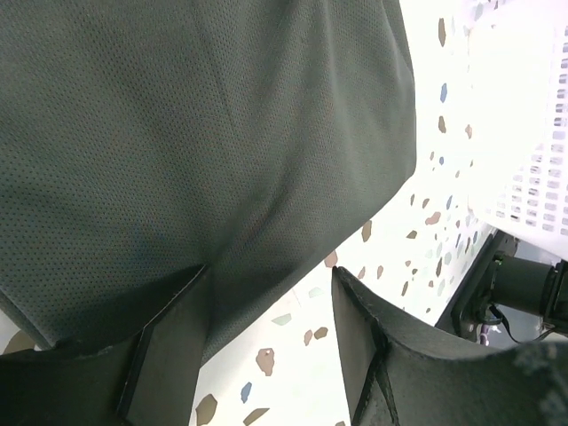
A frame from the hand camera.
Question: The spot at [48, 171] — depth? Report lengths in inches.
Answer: 3.9 in

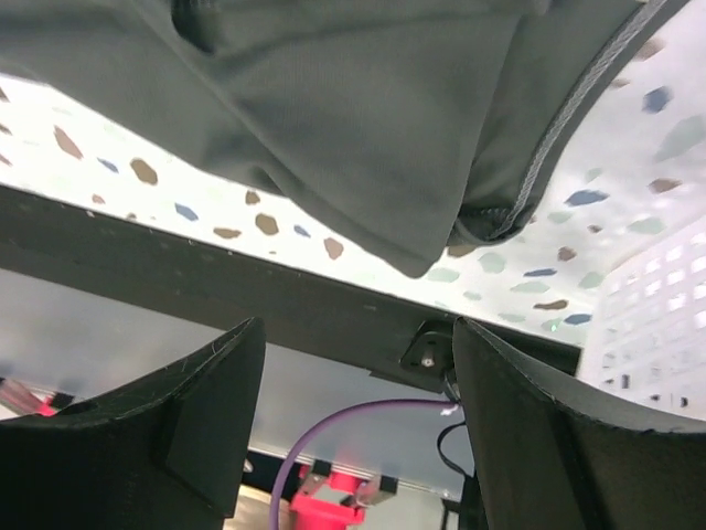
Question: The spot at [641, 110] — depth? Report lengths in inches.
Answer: 6.1 in

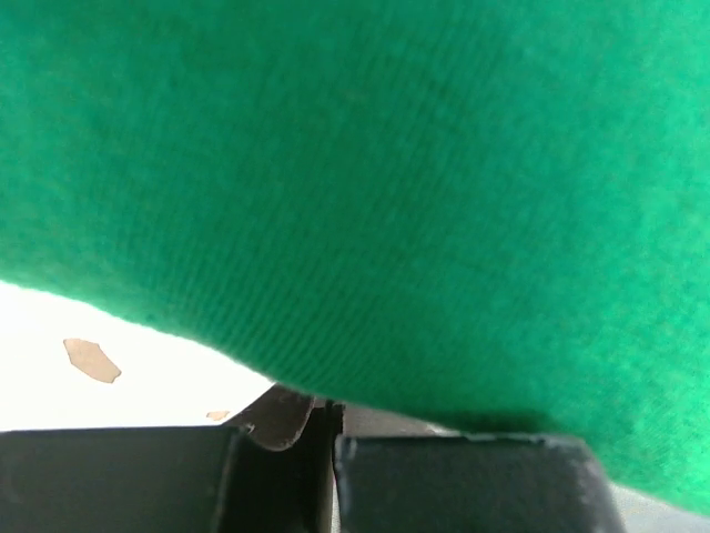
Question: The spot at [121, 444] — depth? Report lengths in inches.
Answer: 1.3 in

